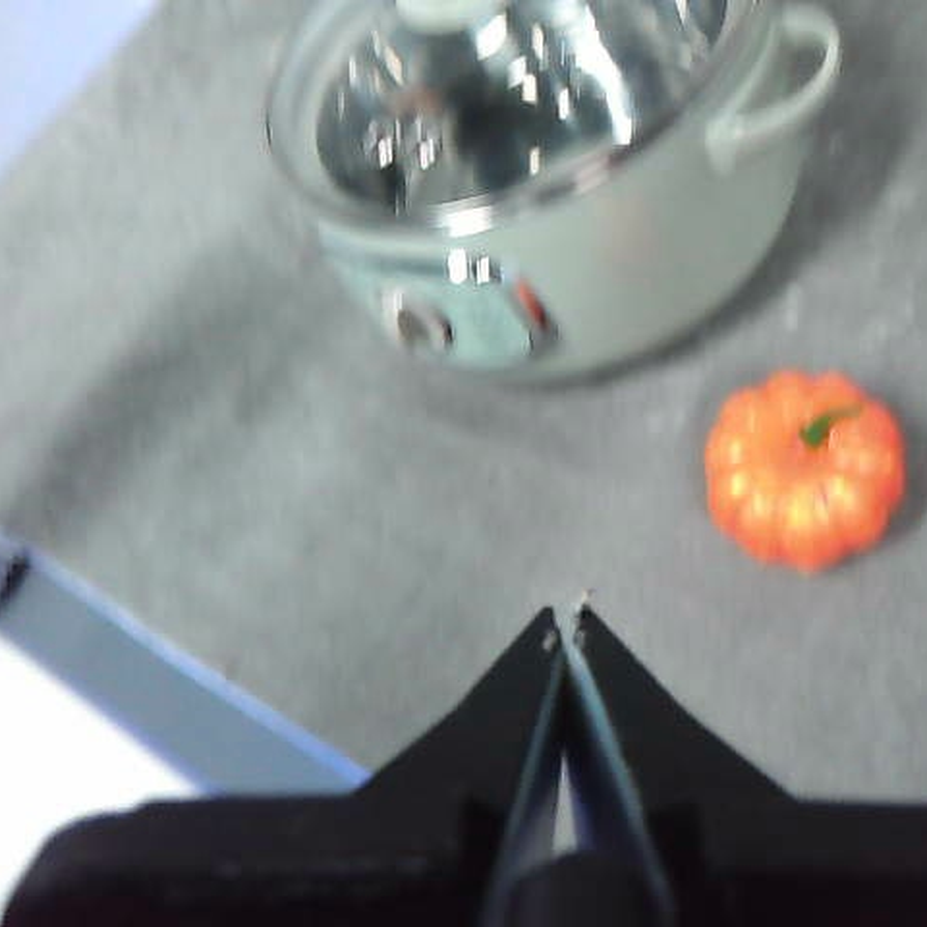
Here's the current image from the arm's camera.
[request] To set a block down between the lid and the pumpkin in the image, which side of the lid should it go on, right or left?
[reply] right
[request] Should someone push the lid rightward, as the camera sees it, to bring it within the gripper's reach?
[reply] yes
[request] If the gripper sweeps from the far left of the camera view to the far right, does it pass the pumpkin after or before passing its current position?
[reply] after
